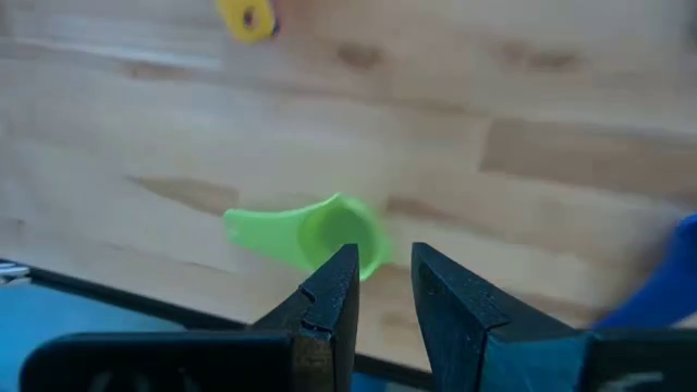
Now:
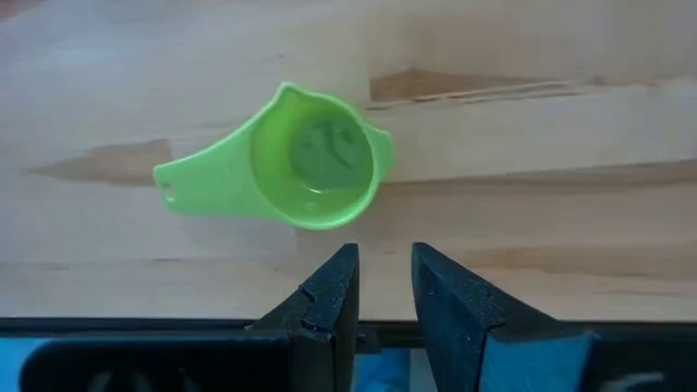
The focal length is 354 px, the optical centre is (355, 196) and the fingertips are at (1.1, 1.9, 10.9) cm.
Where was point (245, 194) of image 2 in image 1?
[289, 248]
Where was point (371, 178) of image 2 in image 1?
[374, 257]
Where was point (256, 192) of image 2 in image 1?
[297, 249]
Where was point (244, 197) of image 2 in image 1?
[287, 250]
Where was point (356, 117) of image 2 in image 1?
[375, 226]
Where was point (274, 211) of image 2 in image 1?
[304, 264]
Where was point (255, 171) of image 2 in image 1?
[299, 237]
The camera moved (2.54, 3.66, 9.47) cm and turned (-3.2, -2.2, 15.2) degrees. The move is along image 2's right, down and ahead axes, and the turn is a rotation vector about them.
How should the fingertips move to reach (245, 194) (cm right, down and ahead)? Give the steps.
Match in image 1: (289, 248)
Lens distortion: small
Corrected for the turn = (289, 248) rotated by (3.2, 2.2, -15.2) degrees = (316, 241)
Shift in x = 316 - 245 = 71 px
Pixels from centre = 316 - 355 = -39 px
Depth = (focal length * move right - pixels from centre * move ahead) / shift = (354 * 2.54 - (-39) * 9.47) / 71 = (899.16 - (-369.33)) / 71 = 1268.49 / 71 = 17.9 cm
Right of the camera = (x - centre x) * depth / focal length = (245 - 355) * 17.9 / 354 = -5.6 cm
Down from the camera = (y - centre y) * depth / focal length = (194 - 196) * 17.9 / 354 = -0.1 cm
From the fingertips = (right, down, depth) - fingertips = (-5.6, -0.1, 17.9) - (1.1, 1.9, 10.9) = (-6.7, -2.0, 7.0) cm
Between the fingers? no
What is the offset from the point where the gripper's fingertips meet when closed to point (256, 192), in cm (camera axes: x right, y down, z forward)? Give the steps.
Match in image 1: (297, 249)
Lens distortion: small
Corrected for the turn = (297, 249) rotated by (3.2, 2.2, -15.2) degrees = (324, 240)
Shift in x = 324 - 256 = 68 px
Pixels from centre = 324 - 355 = -31 px
Depth = (focal length * move right - pixels from centre * move ahead) / shift = (354 * 2.54 - (-31) * 9.47) / 68 = (899.16 - (-293.57)) / 68 = 1192.73 / 68 = 17.5 cm
Right of the camera = (x - centre x) * depth / focal length = (256 - 355) * 17.5 / 354 = -4.9 cm
Down from the camera = (y - centre y) * depth / focal length = (192 - 196) * 17.5 / 354 = -0.2 cm
From the fingertips = (right, down, depth) - fingertips = (-4.9, -0.2, 17.5) - (1.1, 1.9, 10.9) = (-6.0, -2.1, 6.6) cm
Between the fingers? no
